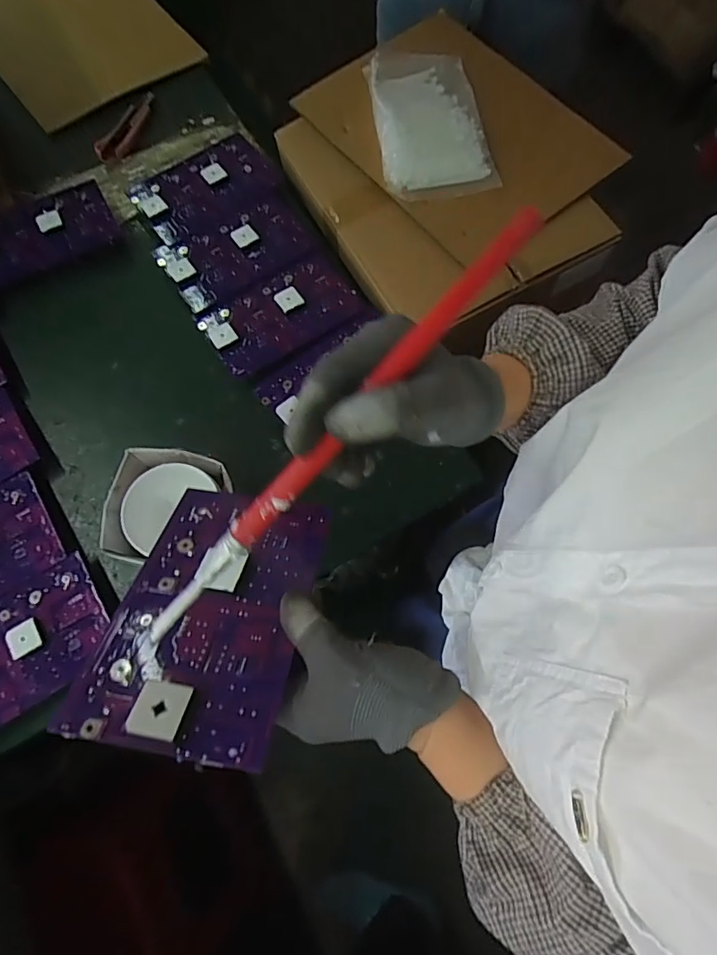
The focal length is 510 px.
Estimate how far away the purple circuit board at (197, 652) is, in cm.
35.1
